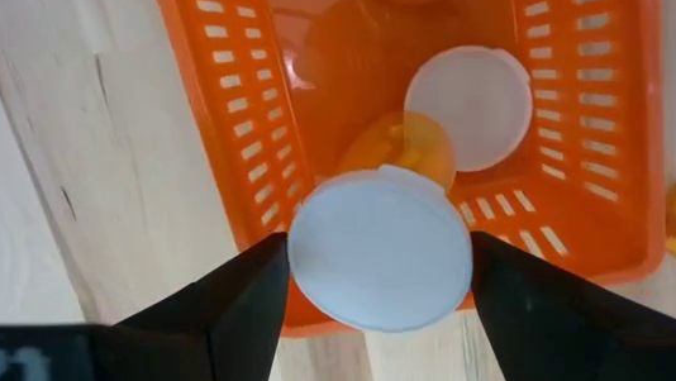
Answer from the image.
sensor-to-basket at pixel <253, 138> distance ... 0.123 meters
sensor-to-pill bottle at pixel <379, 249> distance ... 0.091 meters
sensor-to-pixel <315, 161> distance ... 0.162 meters
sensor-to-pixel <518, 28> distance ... 0.140 meters
